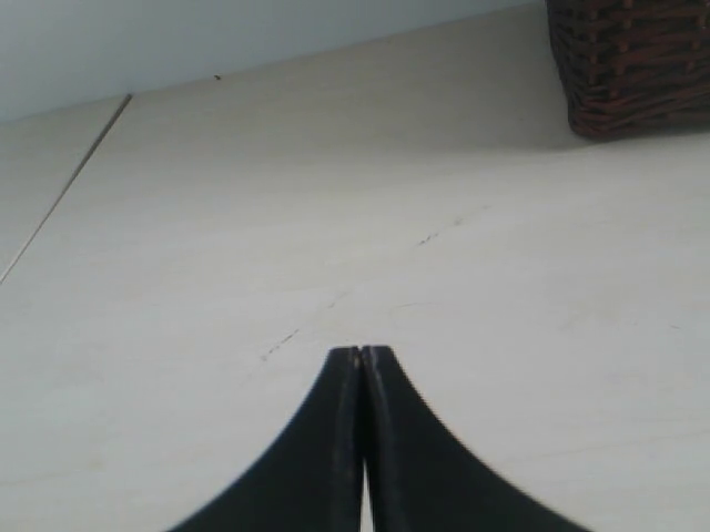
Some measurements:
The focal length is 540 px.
need to line the fingers up with the wicker basket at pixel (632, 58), which way, left or right? -> I'd say right.
In the wrist camera, up or down from the end effector centerline, how far is the wicker basket? [cm] -> 5.8 cm up in the wrist view.
